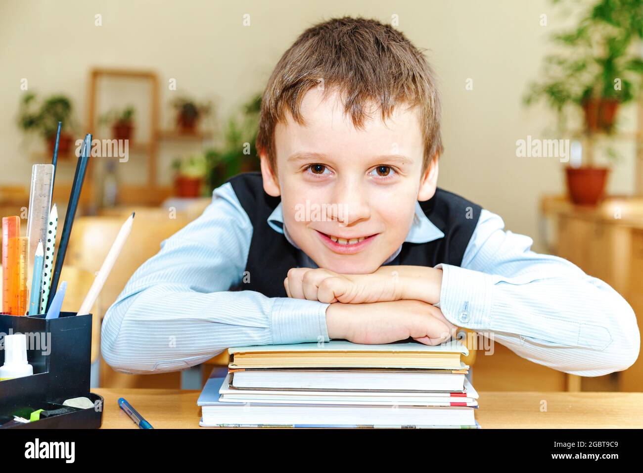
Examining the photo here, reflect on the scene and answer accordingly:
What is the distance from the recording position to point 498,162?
4969 mm

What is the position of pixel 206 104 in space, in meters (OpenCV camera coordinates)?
(-1.04, -1.19, 5.50)

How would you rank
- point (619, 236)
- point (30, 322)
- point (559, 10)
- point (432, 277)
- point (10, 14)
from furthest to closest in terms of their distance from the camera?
point (10, 14) → point (559, 10) → point (619, 236) → point (432, 277) → point (30, 322)

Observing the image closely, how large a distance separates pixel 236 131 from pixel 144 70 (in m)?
1.34

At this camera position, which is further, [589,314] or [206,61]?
[206,61]

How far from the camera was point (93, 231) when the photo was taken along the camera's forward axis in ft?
5.05

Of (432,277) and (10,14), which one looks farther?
(10,14)

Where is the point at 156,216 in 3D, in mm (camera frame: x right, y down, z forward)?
(-667, -79, 2447)

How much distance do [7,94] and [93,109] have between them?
80cm

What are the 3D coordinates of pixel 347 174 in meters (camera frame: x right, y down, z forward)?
(0.03, -0.07, 0.73)

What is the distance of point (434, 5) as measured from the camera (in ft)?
16.0

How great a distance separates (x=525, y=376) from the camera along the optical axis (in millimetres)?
2213

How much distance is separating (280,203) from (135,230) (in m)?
0.61

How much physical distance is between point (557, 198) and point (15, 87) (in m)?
4.76

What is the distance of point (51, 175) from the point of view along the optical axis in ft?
2.00

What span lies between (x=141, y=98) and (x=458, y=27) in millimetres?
2862

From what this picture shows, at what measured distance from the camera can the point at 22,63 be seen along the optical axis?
5.54m

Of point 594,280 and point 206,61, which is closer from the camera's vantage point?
point 594,280

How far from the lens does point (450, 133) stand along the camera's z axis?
492 centimetres

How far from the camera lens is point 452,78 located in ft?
15.8

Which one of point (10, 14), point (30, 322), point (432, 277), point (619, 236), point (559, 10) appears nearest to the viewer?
point (30, 322)

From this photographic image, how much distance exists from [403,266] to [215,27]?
5.19 m

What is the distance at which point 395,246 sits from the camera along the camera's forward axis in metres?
0.84
